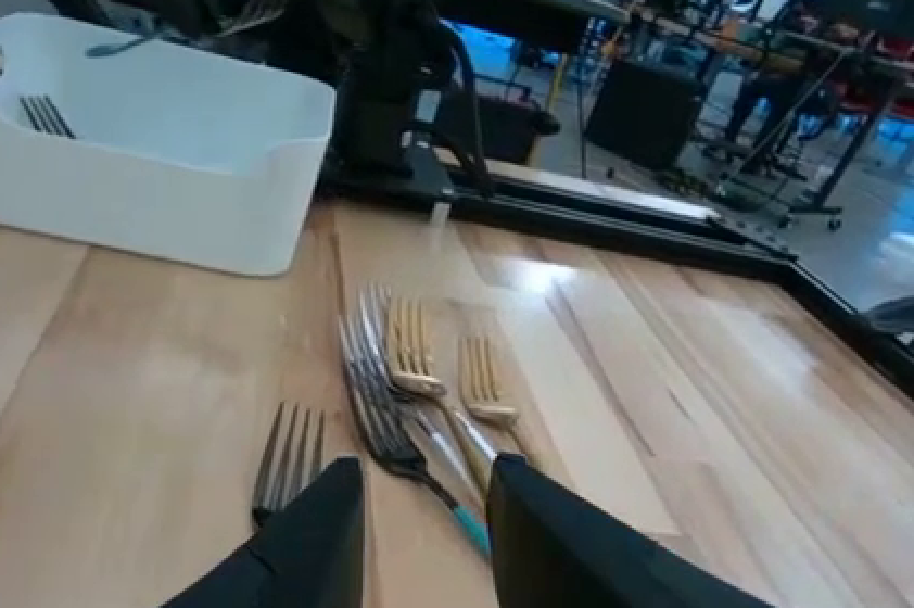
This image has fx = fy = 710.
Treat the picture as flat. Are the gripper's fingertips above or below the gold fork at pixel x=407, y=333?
Below.

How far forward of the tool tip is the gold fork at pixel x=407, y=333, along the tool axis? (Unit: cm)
24.3

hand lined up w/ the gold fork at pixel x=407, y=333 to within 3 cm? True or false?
False.

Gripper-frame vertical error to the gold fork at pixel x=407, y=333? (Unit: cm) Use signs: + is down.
5.5

